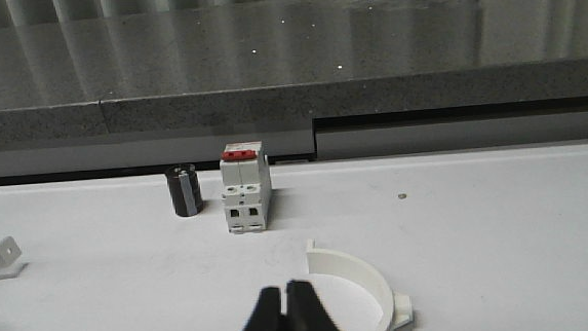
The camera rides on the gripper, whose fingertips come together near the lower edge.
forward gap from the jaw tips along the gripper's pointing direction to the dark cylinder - 359 mm
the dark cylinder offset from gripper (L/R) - Left: 103 mm
